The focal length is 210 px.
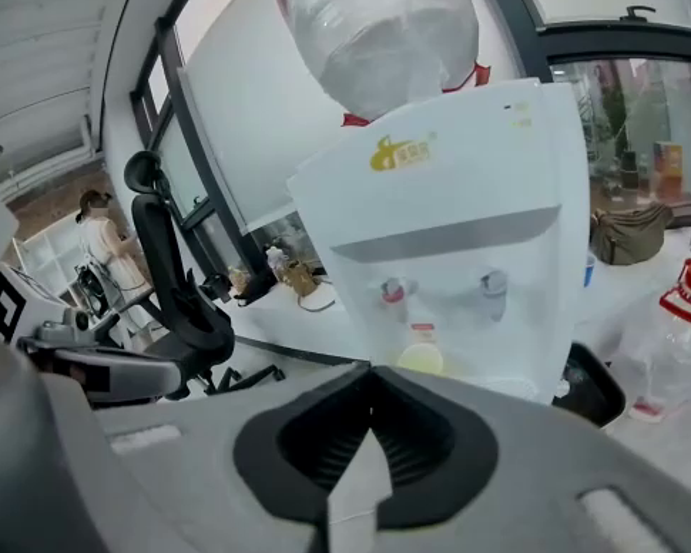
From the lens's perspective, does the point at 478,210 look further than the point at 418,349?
No

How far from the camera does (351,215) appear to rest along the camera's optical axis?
22.4 centimetres

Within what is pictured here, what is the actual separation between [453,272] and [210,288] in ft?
5.610

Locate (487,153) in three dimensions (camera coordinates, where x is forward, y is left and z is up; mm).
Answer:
(129, -109, 95)

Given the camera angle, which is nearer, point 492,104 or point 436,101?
point 492,104

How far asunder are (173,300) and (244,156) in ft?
2.834

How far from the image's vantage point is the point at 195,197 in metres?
1.519

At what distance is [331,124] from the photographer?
30.22 inches

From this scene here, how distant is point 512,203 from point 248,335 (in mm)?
1674

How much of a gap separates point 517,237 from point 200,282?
2.488m

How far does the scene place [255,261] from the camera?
1470mm

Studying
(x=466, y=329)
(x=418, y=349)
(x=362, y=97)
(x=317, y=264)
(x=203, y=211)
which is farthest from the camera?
(x=203, y=211)

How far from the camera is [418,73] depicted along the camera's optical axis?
0.158m

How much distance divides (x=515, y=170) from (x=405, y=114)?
0.100 metres

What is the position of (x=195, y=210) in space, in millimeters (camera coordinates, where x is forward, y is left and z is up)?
(1580, 1258, 529)

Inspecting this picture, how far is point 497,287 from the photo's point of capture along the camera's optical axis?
0.171m

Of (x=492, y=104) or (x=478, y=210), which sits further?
(x=478, y=210)

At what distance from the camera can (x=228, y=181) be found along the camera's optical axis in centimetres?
126.8

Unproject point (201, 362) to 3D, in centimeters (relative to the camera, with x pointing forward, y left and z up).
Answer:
(74.8, 56.4, -33.9)

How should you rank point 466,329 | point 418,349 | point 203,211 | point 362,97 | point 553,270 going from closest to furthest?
point 553,270 → point 362,97 → point 466,329 → point 418,349 → point 203,211

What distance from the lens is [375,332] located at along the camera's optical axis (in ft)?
1.096

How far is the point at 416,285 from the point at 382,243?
8.1cm

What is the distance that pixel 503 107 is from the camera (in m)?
0.105
